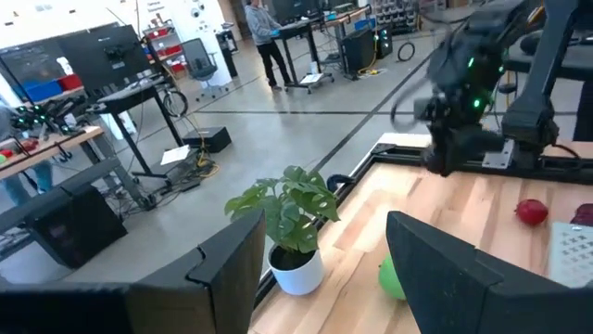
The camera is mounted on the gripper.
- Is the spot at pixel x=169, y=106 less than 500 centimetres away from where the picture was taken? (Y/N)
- Y
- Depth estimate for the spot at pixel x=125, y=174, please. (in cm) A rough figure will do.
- 279 centimetres
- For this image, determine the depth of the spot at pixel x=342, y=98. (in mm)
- 3930 millimetres
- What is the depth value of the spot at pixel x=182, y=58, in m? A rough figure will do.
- 5.71 metres
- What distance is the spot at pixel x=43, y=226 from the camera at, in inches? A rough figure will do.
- 84 inches
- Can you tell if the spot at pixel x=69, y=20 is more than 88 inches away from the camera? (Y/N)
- Y
